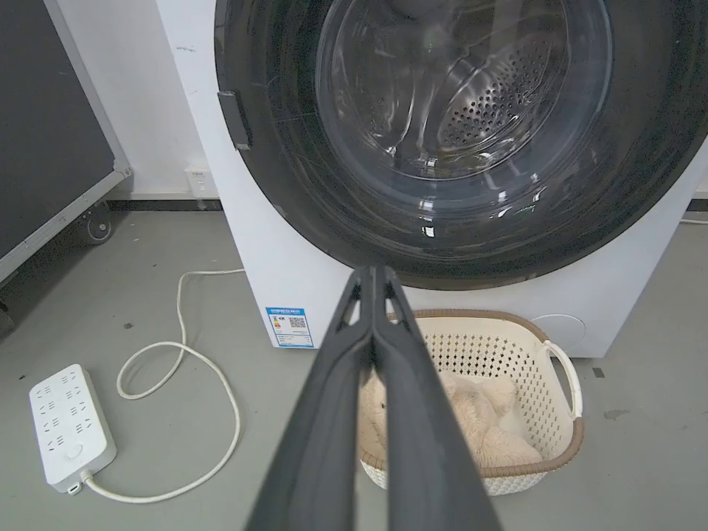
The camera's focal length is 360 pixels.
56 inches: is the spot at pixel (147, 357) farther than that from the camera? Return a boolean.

false

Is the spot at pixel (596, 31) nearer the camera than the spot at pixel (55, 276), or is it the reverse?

the spot at pixel (596, 31)

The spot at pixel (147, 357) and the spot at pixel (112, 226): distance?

It comes to 25.6 inches.

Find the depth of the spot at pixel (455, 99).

The camera is 16.1 inches from the spot at pixel (455, 99).

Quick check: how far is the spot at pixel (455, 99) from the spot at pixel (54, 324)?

It comes to 39.5 inches.

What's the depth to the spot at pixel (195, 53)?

Close to 15.1 inches.

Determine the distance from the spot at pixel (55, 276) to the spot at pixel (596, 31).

51.0 inches

